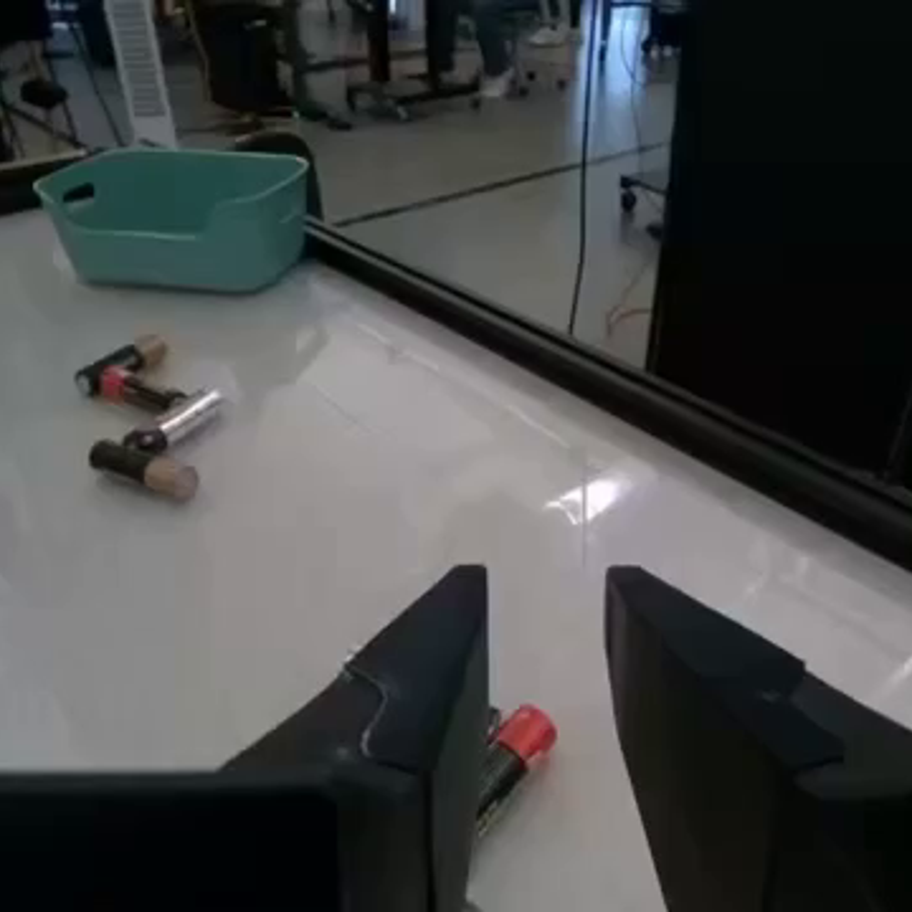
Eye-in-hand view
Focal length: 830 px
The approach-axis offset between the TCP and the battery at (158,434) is 23.9 cm.
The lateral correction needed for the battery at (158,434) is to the left.
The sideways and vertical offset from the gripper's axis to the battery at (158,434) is 14.4 cm left and 5.8 cm down.
